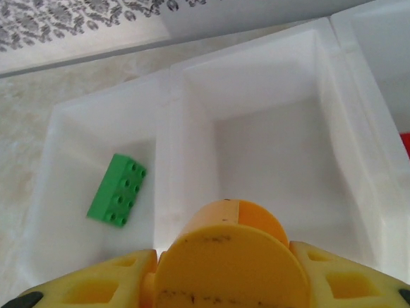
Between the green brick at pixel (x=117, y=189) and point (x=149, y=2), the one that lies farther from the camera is point (x=149, y=2).
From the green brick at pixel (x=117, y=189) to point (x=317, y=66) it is 19.5 centimeters.
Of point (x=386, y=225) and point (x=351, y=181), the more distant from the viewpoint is point (x=351, y=181).
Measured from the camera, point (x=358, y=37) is 19.0 centimeters away.
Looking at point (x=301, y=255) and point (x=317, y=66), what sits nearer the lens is point (x=301, y=255).
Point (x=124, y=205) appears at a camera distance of 25.8 centimeters.
